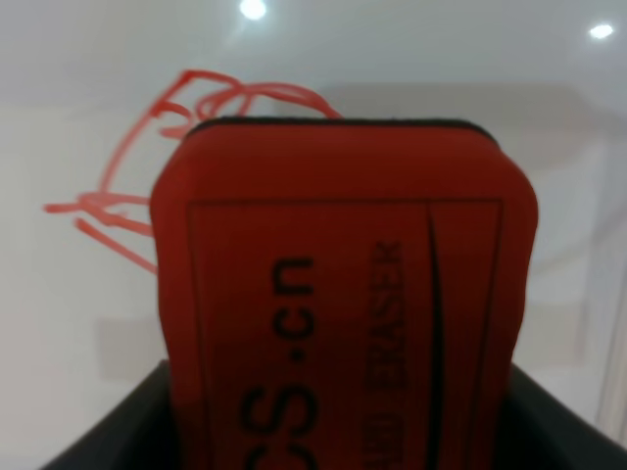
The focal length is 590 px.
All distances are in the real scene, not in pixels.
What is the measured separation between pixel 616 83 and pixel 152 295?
0.184 metres

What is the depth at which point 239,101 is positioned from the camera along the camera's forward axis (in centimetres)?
20.5

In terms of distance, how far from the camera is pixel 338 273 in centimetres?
9.2

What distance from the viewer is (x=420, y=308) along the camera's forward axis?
9.3 centimetres

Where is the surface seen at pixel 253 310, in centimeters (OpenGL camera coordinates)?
(-0.9, -1.1, -9.2)

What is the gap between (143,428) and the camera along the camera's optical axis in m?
0.091

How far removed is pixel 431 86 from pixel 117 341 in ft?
0.484

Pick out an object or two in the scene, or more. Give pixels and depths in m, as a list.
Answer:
- scribble [120, 152]: 0.207 m
- eraser [342, 294]: 0.092 m

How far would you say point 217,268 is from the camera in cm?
9.0

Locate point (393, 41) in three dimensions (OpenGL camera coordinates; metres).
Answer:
(0.028, 0.068, -0.204)

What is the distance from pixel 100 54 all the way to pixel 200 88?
3.4cm

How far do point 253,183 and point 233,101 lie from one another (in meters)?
0.125

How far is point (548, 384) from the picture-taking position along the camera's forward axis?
235mm

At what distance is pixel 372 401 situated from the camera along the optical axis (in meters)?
0.098

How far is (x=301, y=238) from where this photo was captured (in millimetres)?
90

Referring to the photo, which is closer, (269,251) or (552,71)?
(269,251)

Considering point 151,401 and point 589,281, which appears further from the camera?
point 589,281
